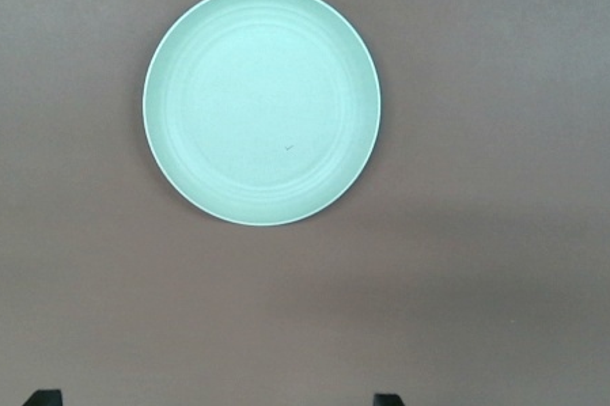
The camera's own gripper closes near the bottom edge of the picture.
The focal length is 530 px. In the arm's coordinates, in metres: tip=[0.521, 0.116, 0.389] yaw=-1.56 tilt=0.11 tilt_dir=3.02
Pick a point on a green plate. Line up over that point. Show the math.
Green plate: at (261, 103)
Spot straight below the gripper: (248, 190)
Error right in the image ≈ 0.014 m
Error up in the image ≈ 0.085 m
Image right, in the arm's axes = (cos(yaw), sin(yaw)) = (cos(-1.56), sin(-1.56)) = (0.011, -1.000)
Image up, in the arm's axes = (-sin(yaw), cos(yaw)) = (1.000, 0.011)
Move = error right · image right + error up · image up = 0.014 · (0.011, -1.000) + 0.085 · (1.000, 0.011) = (0.085, -0.013) m
New position = tip + move = (0.521, 0.116) + (0.085, -0.013) = (0.606, 0.103) m
Distance to move = √(0.085² + (-0.013)²) = 0.086 m
Lined up already (within 0.02 m)? 0.086 ≥ 0.02, so no
